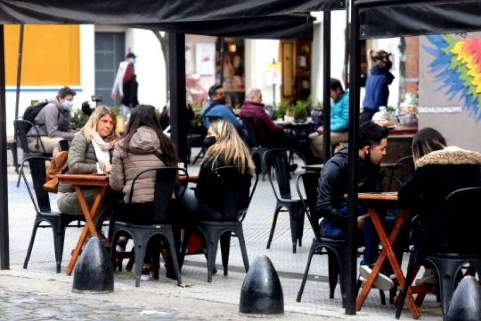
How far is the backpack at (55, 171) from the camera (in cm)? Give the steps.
Edges: (63, 150), (47, 191)
True span ~ 39.9 cm
Span in the image = sqrt((63 - 47)**2 + (191 - 150)**2) = 44 px
Focal length ~ 1230 px
Depth = focal length * true span / span in the image = 1230 * 39.9 / 44 = 1115.4 cm
